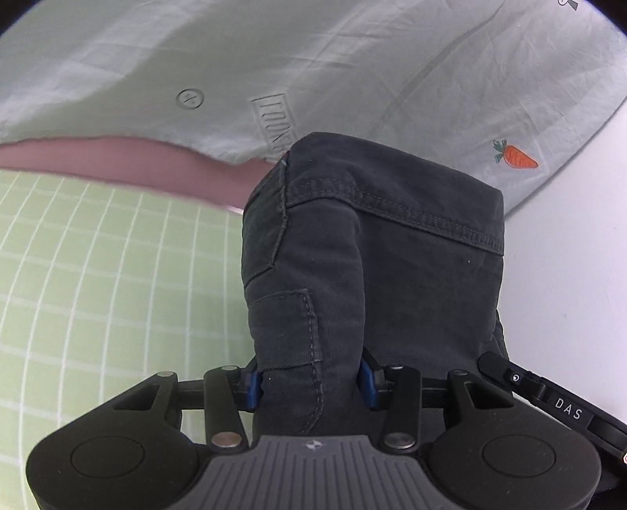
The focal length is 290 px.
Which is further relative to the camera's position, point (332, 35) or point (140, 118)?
point (140, 118)

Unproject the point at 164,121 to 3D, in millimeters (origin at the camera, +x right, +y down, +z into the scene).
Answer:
(-171, -191, 267)

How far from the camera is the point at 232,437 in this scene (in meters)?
0.061

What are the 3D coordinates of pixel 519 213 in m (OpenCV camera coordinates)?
(0.296, -0.106, 0.333)

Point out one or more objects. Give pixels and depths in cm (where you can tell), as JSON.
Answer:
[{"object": "green checked sheet", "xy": [98, 283], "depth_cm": 20.7}, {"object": "folded dark grey garment", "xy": [376, 251]}]

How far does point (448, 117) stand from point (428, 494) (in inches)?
16.06

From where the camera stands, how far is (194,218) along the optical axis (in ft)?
1.009

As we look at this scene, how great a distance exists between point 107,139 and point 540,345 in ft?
1.948

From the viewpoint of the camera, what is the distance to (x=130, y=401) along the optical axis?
0.074 m

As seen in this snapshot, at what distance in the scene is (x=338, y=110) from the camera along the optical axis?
0.989 ft

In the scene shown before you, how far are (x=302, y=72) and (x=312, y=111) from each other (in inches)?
2.14

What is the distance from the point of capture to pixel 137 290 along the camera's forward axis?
0.227 meters

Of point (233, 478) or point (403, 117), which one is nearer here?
point (233, 478)

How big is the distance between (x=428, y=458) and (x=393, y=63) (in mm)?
349

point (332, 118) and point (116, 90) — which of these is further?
point (332, 118)

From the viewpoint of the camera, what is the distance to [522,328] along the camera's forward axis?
313mm

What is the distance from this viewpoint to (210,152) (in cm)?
31.0

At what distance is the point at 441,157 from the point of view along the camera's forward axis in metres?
0.364
